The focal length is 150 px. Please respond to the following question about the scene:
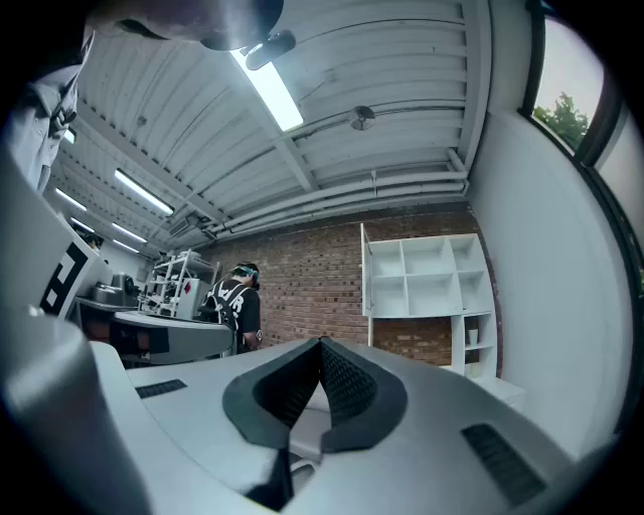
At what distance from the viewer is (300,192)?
6.876 feet

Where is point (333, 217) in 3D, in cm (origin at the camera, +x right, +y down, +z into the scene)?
(16.7, -59.0, 203.7)

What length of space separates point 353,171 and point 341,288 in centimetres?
145.6

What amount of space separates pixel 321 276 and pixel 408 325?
1.041 m

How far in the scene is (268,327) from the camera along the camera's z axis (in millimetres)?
1746

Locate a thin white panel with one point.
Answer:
(362,273)

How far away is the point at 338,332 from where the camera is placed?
4.735 feet

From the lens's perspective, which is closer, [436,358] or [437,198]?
[436,358]

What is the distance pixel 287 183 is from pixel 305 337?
2.003 meters

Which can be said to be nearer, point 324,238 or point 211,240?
point 324,238

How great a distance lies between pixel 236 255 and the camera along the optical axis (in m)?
2.498

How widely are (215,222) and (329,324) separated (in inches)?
106.51

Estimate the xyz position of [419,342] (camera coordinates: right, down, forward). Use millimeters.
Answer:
(885, 742, 1142)

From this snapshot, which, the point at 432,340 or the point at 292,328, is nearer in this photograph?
the point at 432,340

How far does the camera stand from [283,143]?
126.0 cm

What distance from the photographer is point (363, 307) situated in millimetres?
870

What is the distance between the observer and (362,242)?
40.78 inches

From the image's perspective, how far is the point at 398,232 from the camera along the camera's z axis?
161.2 centimetres
